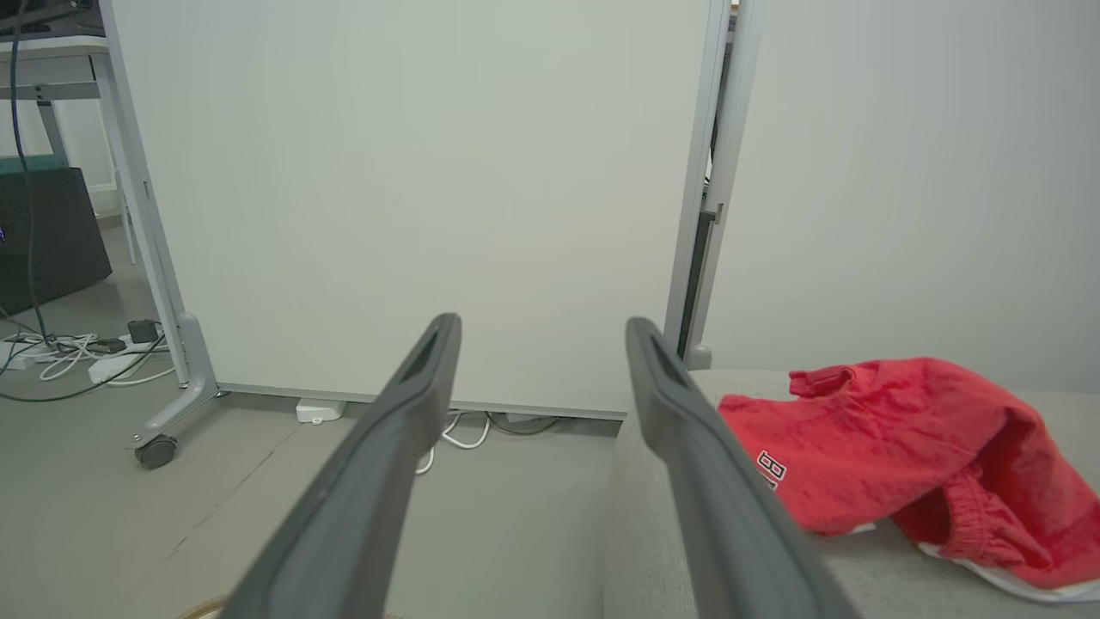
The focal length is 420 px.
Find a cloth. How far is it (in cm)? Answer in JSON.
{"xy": [903, 441], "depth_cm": 24.0}
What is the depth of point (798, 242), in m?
0.69
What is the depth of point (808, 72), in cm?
59.5
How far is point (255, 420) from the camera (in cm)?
91.4
